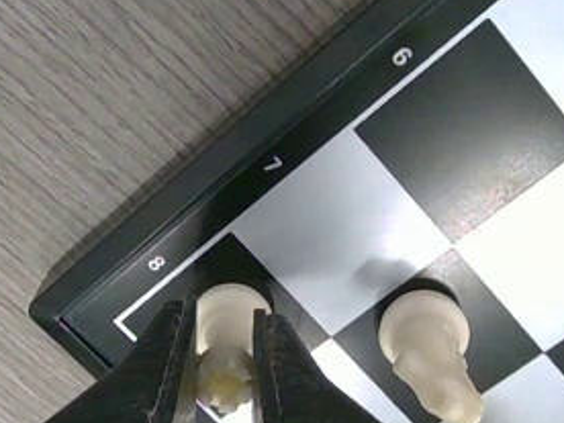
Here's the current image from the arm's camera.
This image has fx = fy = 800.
Q1. In three-dimensional space, how far apart are the surface at (x=405, y=260) and the surface at (x=444, y=409)?
A1. 32 mm.

Q2. In three-dimensional space, how far apart are the surface at (x=29, y=227) and the surface at (x=184, y=307)?
A2. 55 mm.

Q3. In three-dimensional space, how far apart are the surface at (x=513, y=317) and the surface at (x=92, y=395)?
A3. 98 mm.

Q4. For the surface at (x=513, y=317) and the surface at (x=184, y=307), whose distance to the camera is larger?
A4. The surface at (x=513, y=317).

Q5. How far does the surface at (x=444, y=409) lie from the point of view of this shot?
A5. 142 mm.

Q6. depth of the surface at (x=29, y=227)
A6. 178 mm.

Q7. Which of the surface at (x=405, y=260) or the surface at (x=37, y=336) is the shorter distance from the camera?
A7. The surface at (x=405, y=260).

